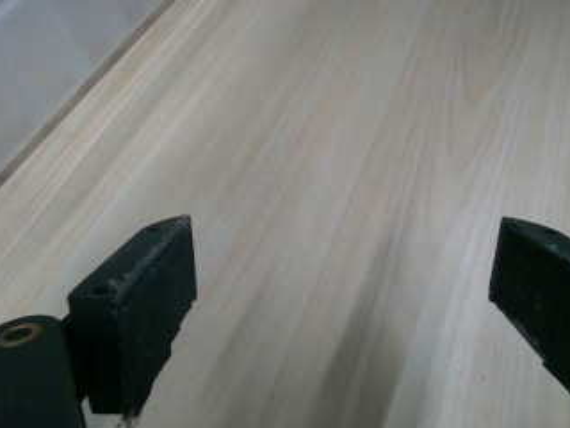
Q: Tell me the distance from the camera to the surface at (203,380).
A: About 122 millimetres from the camera.
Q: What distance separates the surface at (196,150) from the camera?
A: Depth: 160 millimetres.
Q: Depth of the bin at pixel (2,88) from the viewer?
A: Depth: 129 millimetres.
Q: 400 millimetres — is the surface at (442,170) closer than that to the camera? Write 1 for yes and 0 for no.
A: 1
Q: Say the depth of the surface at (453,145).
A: I'd say 167 millimetres.
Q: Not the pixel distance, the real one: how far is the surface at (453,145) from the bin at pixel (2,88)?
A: Best guess: 170 millimetres.
